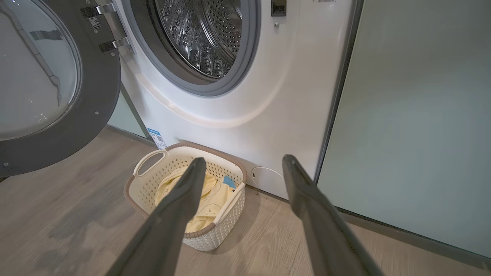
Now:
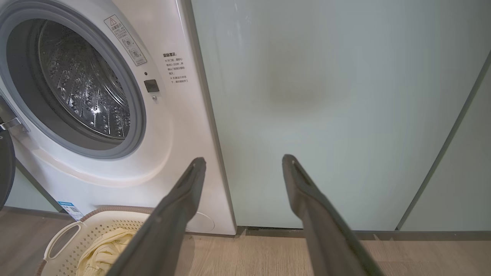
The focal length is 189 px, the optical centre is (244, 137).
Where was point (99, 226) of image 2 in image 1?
[179, 159]
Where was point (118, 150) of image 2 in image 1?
[213, 88]
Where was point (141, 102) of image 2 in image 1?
[257, 29]
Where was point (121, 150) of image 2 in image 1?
[216, 88]
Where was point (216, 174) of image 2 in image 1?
[318, 137]
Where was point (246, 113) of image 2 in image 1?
[402, 62]
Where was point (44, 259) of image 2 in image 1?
[133, 174]
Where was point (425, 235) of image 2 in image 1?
out of view
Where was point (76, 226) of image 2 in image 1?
[161, 153]
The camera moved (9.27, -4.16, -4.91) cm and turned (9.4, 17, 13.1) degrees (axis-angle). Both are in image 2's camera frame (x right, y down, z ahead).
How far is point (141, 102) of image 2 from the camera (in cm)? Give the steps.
In image 1: (257, 29)
Lens distortion: small
With the camera's turn undone = (257, 29) rotated by (-9.4, -17, -13.1) degrees = (181, 70)
Parallax in x = 181 - 141 = 40 px
Pixels from centre = 181 - 244 = -63 px
Depth = (focal length * move right - pixels from centre * move ahead) / parallax = (189 * 9.27 - (-63) * (-4.91)) / 40 = (1752.03 - 309.33) / 40 = 1442.7 / 40 = 36.1 cm
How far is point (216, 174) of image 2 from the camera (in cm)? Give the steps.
In image 1: (318, 137)
Lens distortion: small
With the camera's turn undone = (318, 137) rotated by (-9.4, -17, -13.1) degrees = (261, 157)
Parallax in x = 261 - 216 = 45 px
Pixels from centre = 261 - 244 = 17 px
Depth = (focal length * move right - pixels from centre * move ahead) / parallax = (189 * 9.27 - 17 * (-4.91)) / 45 = (1752.03 - (-83.47)) / 45 = 1835.5 / 45 = 40.8 cm
